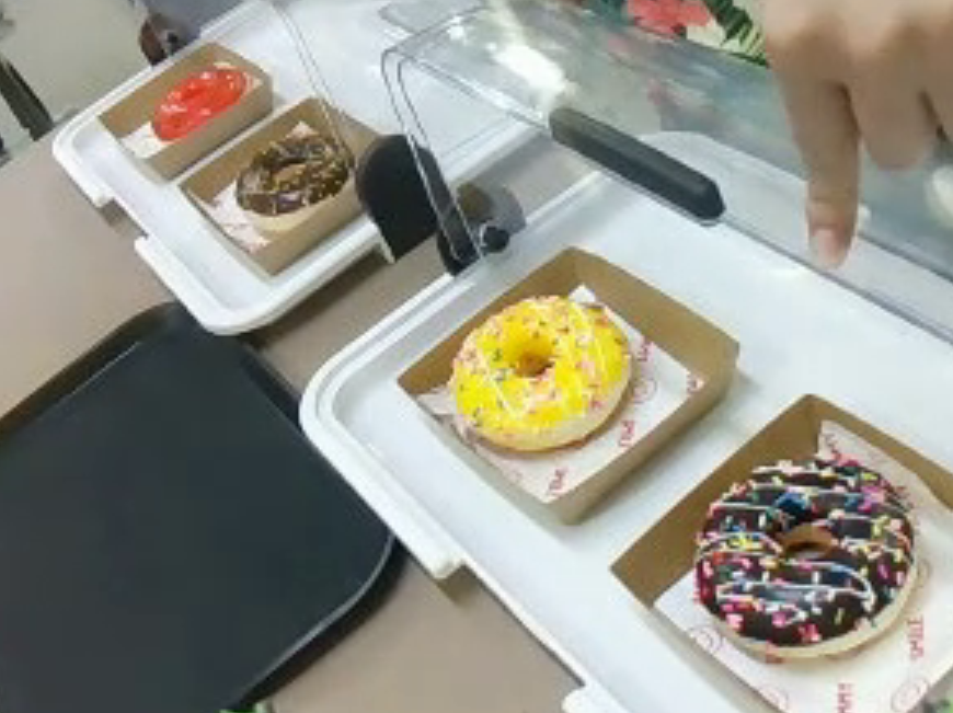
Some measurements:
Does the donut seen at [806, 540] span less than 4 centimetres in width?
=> No
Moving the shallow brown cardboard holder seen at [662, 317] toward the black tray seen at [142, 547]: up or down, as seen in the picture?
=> Down
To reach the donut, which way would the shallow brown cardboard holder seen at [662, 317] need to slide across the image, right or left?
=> Right
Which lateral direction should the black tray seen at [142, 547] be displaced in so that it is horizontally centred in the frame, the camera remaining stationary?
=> Right
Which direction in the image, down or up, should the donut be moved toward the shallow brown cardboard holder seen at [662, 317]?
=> Up
